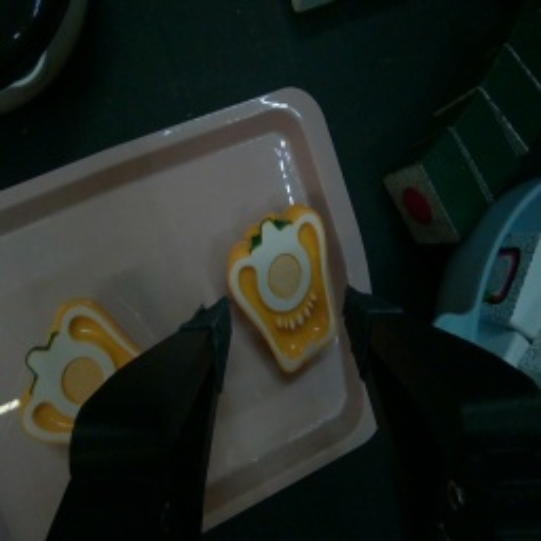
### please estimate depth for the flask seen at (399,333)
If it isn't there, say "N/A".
N/A

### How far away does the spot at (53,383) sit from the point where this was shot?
14.5 centimeters.

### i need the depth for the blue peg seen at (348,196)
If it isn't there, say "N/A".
N/A

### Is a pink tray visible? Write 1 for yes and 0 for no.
1

